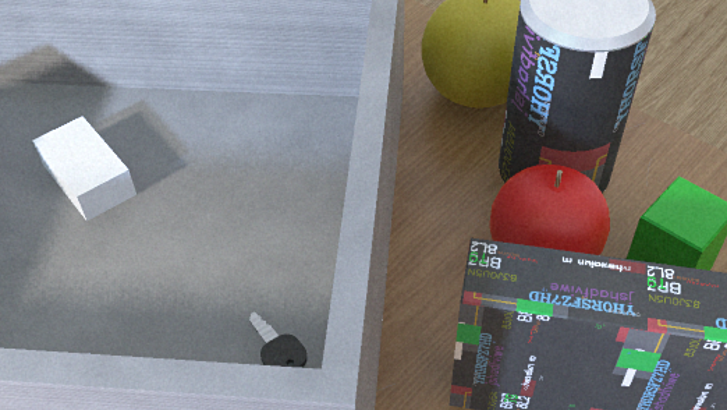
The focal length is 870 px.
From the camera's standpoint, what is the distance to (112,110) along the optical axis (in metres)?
0.569

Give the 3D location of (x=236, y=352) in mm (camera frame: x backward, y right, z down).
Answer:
(-445, -66, 76)

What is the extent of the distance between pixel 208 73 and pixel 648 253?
0.296 m

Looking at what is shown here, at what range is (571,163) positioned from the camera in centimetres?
47.4

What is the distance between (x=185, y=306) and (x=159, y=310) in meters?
0.014

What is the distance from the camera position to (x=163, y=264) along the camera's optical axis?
48.4 cm

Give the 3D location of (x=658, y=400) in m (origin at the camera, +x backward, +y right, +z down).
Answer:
(-0.384, 0.131, 0.087)

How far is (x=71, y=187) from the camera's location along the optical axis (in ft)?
1.625

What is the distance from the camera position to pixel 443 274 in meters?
0.479

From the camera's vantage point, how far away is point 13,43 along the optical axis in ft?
1.852

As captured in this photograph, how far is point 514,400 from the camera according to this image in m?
0.409

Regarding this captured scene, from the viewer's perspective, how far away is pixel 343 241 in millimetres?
341
